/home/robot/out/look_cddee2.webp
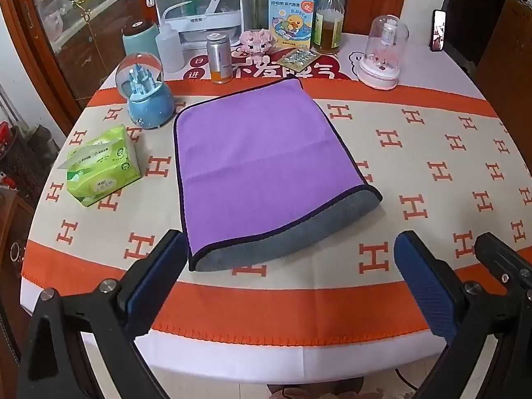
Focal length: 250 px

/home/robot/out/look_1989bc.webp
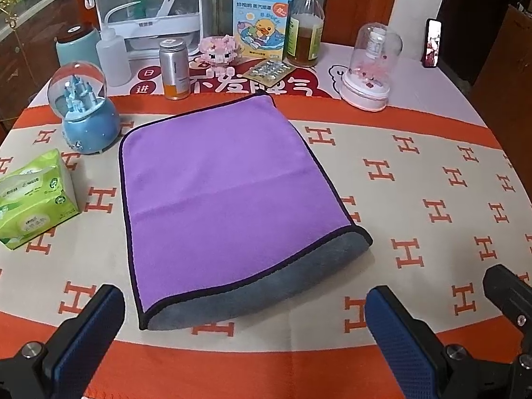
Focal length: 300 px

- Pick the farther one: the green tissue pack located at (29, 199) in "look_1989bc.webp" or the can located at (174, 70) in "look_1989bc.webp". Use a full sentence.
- Of the two, the green tissue pack located at (29, 199) in "look_1989bc.webp" and the can located at (174, 70) in "look_1989bc.webp", the farther is the can.
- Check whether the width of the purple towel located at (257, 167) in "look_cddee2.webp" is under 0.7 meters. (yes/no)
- Yes
